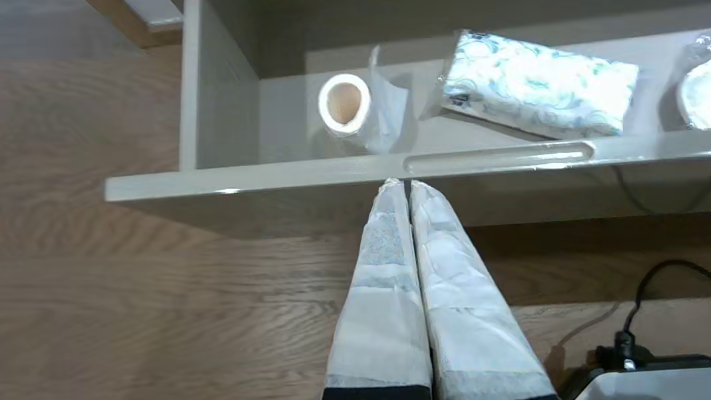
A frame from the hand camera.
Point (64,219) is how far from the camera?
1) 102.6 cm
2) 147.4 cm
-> 1) 102.6 cm
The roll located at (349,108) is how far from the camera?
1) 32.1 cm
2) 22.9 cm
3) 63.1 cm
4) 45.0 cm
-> 4) 45.0 cm
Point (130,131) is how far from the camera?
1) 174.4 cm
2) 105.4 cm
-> 2) 105.4 cm
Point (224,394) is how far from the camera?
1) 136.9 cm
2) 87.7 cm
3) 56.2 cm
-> 2) 87.7 cm
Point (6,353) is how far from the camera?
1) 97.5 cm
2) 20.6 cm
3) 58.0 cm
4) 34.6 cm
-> 1) 97.5 cm
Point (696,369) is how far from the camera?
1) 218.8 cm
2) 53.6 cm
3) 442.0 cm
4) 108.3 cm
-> 2) 53.6 cm
